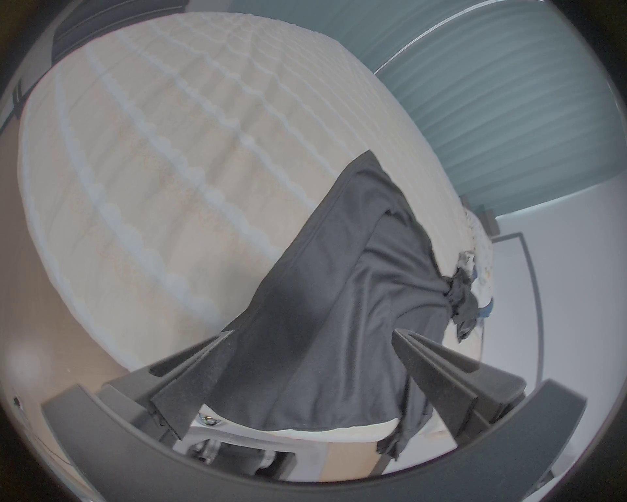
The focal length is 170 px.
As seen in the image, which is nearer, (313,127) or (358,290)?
(358,290)

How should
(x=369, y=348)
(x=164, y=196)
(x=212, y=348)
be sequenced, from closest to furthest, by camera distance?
1. (x=212, y=348)
2. (x=164, y=196)
3. (x=369, y=348)

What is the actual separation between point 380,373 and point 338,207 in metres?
0.230

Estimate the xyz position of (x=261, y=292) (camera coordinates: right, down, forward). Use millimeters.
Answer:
(-43, 34, 135)

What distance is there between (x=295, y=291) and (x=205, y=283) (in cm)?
7.7

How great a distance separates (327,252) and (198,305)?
0.427 feet

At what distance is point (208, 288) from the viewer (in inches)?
4.60

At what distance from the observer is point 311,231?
17.6 cm

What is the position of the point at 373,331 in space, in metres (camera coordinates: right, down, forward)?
(0.078, 0.104, 0.199)

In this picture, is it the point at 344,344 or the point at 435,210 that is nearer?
the point at 344,344

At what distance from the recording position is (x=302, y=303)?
0.499 feet

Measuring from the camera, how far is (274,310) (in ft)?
0.447

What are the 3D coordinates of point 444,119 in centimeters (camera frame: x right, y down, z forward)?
(100.4, -100.8, 87.7)

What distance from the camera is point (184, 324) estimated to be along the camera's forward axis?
0.333 ft

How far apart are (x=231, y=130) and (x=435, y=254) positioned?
1.662ft

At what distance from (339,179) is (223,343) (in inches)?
8.88

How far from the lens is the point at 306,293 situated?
0.512 ft

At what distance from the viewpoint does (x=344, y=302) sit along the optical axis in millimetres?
182

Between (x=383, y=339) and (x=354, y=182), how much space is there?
0.753 ft

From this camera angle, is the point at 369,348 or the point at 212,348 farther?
the point at 369,348

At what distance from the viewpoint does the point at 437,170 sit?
0.749 meters

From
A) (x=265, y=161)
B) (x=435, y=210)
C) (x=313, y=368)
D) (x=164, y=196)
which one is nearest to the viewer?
(x=164, y=196)

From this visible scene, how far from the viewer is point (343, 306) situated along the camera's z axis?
17.9cm
